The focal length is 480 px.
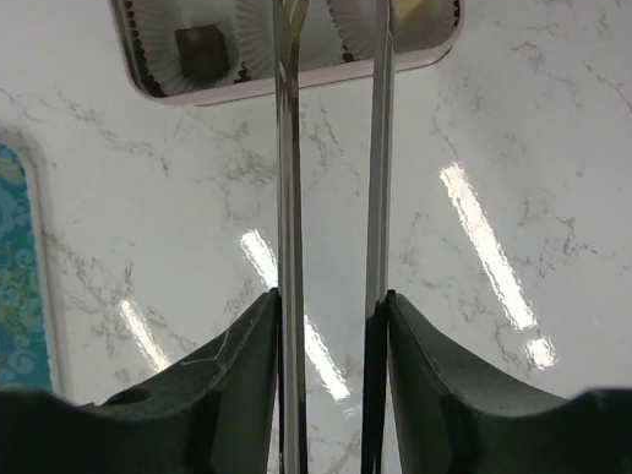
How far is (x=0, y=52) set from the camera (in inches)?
13.30

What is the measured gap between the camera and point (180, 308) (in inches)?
14.15

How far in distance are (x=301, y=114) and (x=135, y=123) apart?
4.59 inches

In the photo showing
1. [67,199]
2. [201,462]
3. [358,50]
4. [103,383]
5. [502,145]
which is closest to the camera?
[201,462]

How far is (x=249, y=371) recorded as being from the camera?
0.09m

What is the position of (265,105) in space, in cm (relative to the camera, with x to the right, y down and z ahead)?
(-3.3, -8.5, 31.1)

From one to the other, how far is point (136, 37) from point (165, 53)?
0.02m

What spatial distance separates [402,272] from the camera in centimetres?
32.0

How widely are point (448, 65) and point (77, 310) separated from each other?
323 millimetres

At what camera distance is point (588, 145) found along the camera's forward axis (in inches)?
10.97

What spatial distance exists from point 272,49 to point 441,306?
0.20 meters

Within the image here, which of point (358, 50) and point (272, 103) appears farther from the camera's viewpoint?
point (272, 103)

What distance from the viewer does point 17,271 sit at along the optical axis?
1.225 ft

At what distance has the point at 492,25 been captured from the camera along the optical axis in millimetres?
274

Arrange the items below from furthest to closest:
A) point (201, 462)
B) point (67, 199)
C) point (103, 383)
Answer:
point (103, 383) → point (67, 199) → point (201, 462)

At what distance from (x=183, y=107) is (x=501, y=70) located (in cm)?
20.4

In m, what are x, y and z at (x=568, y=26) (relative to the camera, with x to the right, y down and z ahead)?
(0.145, -0.121, 0.266)

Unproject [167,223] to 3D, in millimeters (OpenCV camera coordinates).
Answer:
(-105, -10, 345)

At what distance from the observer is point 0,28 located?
33.4cm

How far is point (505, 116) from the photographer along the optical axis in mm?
284

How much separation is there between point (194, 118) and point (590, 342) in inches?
11.91

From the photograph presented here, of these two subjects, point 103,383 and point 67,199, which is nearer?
point 67,199

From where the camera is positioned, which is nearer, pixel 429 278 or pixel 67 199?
pixel 429 278
